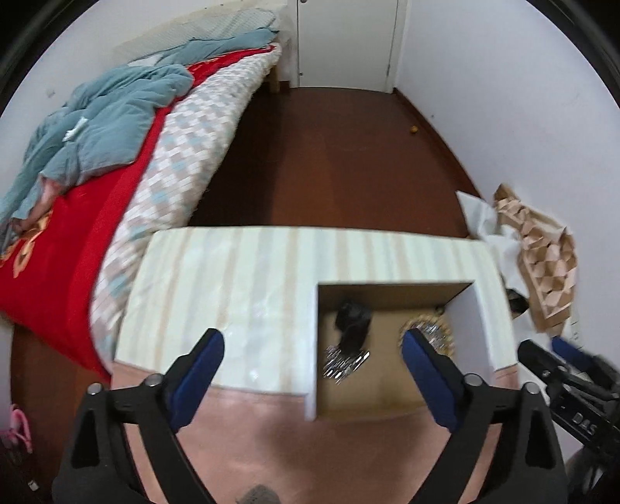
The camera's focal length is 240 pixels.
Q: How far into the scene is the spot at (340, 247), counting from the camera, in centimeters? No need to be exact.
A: It's 31 cm away.
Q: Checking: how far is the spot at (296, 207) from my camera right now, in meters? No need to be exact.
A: Depth: 0.94 m.
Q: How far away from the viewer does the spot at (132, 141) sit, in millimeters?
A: I'd estimate 345 mm.
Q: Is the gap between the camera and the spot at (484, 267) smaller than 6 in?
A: No.
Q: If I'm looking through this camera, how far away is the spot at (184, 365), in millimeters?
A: Somewhere near 74 mm.
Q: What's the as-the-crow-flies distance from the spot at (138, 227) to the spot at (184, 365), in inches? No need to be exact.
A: Estimated: 13 in.
